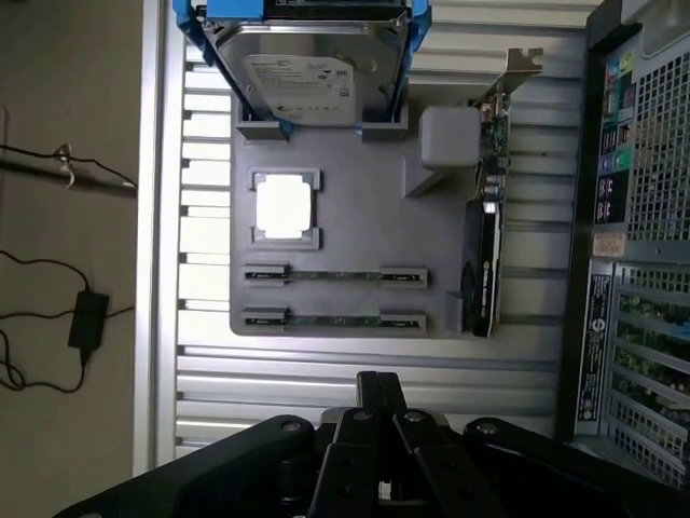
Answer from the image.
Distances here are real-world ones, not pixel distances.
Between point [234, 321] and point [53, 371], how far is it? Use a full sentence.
Going straight from point [53, 371] to point [234, 321] covers 1.21 m.
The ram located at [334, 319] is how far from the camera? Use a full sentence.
The distance between the lens and the ram located at [334, 319] is 0.35 m.
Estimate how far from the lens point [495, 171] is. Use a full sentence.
The z-distance from the camera to point [495, 171] is 0.27 m.
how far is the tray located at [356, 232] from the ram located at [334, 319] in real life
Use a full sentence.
The vector from the ram located at [334, 319] to the tray located at [356, 232] has a length of 0.07 m.
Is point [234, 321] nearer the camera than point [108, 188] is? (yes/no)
Yes.
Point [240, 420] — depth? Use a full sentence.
Seen from the camera, point [240, 420] lies at a depth of 0.36 m.
